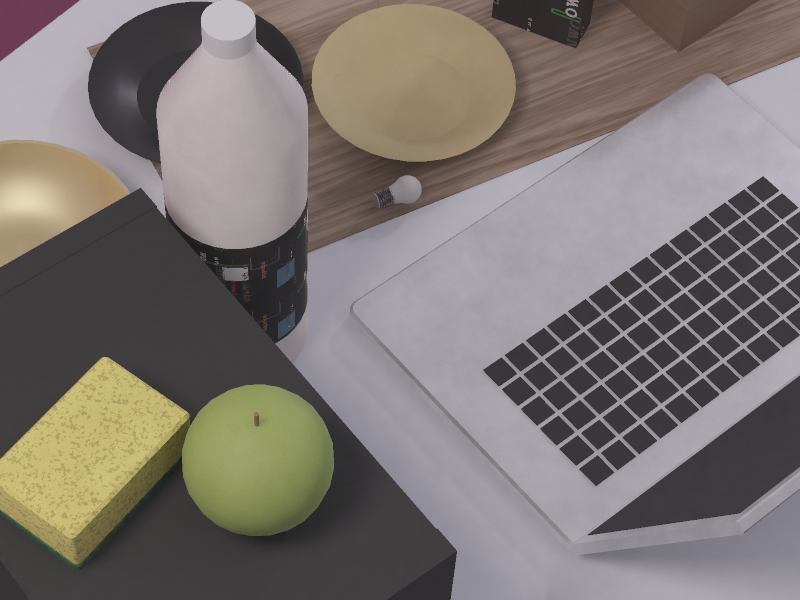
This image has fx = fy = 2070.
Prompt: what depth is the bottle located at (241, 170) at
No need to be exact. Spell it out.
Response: one hundred eighteen centimetres

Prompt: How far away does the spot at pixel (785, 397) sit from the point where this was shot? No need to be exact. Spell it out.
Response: one hundred thirty-three centimetres

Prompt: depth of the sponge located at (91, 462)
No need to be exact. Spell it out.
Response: one hundred six centimetres

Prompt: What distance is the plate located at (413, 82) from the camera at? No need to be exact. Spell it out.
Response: one hundred fifty-one centimetres

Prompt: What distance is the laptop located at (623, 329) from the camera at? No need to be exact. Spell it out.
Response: one hundred thirty-nine centimetres

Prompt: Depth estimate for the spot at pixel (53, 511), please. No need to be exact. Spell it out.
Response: one hundred four centimetres

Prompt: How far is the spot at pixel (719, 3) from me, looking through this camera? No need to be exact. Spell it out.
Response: one hundred fifty-four centimetres

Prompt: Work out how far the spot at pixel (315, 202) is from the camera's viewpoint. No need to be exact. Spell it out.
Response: one hundred forty-six centimetres

